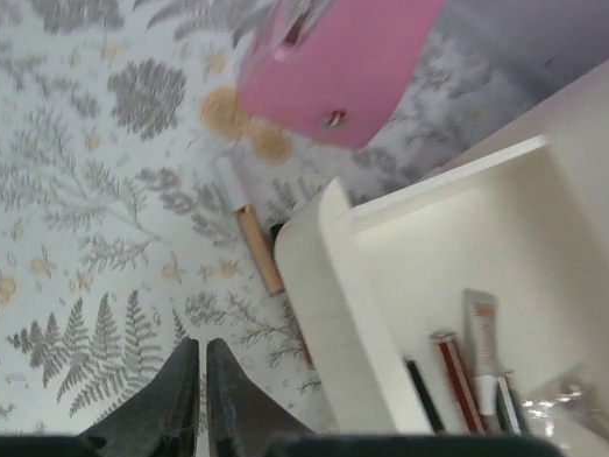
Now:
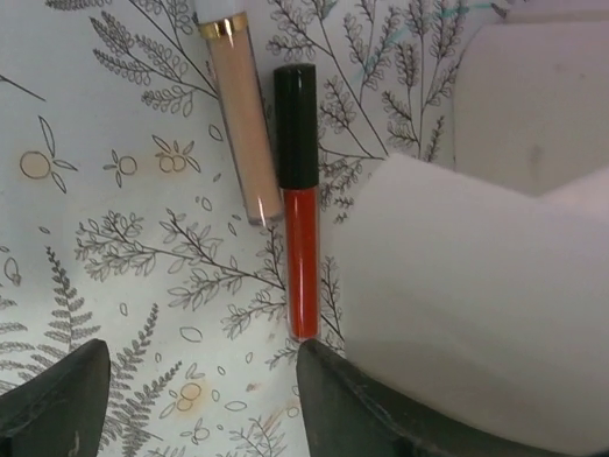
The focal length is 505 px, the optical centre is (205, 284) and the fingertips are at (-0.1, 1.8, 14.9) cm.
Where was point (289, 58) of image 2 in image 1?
[277, 224]
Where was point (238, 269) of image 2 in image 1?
[269, 326]
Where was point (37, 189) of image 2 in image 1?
[169, 281]
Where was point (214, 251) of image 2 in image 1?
[254, 314]
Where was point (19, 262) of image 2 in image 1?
[159, 314]
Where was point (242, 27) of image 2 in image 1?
[251, 211]
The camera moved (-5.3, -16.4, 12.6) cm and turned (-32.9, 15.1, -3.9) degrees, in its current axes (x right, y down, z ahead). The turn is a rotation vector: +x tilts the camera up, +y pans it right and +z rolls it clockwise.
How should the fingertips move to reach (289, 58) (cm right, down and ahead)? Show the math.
In image 1: (277, 224)
Lens distortion: small
Without the rotation = (277, 224) rotated by (32.9, -15.1, 3.9) degrees = (158, -133)
Shift in y = -133 - 58 = -191 px
Pixels from centre = -133 - 284 = -417 px
Depth = (focal length · move down - pixels from centre · move ahead) / shift = (505 · (-16.4) - (-417) · 12.6) / (-191) = (-8282 - (-5254.2)) / (-191) = -3027.8 / (-191) = 15.9 cm
Right of the camera = (x - centre x) · depth / focal length = (289 - 205) · 15.9 / 505 = 2.6 cm
Down from the camera = (y - centre y) · depth / focal length = (58 - 284) · 15.9 / 505 = -7.1 cm
Offset = (right, down, depth) - fingertips = (2.6, -7.1, 15.9) - (-0.1, 1.8, 14.9) = (2.7, -8.9, 1.0) cm
Between the fingers? no
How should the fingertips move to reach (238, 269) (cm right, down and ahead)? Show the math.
In image 1: (269, 326)
Lens distortion: small
Without the rotation = (269, 326) rotated by (32.9, -15.1, 3.9) degrees = (139, 12)
Shift in y = 12 - 269 = -257 px
Pixels from centre = 12 - 284 = -272 px
Depth = (focal length · move down - pixels from centre · move ahead) / shift = (505 · (-16.4) - (-272) · 12.6) / (-257) = (-8282 - (-3427.2)) / (-257) = -4854.8 / (-257) = 18.9 cm
Right of the camera = (x - centre x) · depth / focal length = (238 - 205) · 18.9 / 505 = 1.2 cm
Down from the camera = (y - centre y) · depth / focal length = (269 - 284) · 18.9 / 505 = -0.6 cm
Offset = (right, down, depth) - fingertips = (1.2, -0.6, 18.9) - (-0.1, 1.8, 14.9) = (1.3, -2.4, 4.0) cm
Between the fingers? no
